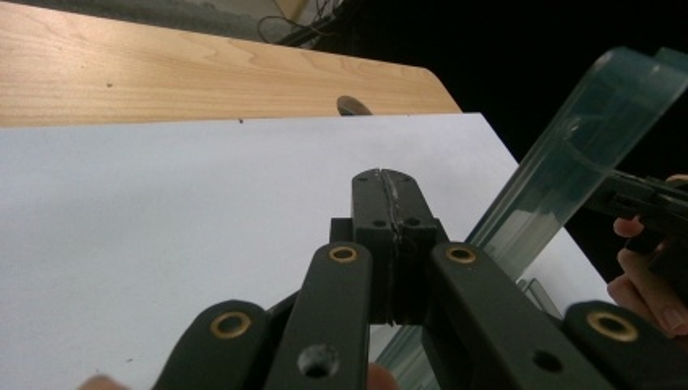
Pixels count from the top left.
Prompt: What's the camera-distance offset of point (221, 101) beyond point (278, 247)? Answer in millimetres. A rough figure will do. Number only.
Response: 63

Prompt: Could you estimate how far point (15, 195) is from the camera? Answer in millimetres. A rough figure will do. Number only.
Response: 132

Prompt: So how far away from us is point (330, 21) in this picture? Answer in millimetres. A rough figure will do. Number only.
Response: 1371

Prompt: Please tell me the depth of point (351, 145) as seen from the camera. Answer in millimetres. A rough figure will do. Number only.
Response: 279

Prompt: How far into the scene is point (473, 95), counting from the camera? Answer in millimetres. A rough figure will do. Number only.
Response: 894

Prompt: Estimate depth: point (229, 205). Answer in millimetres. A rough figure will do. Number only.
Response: 185

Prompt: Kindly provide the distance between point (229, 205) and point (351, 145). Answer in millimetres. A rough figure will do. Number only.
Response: 123

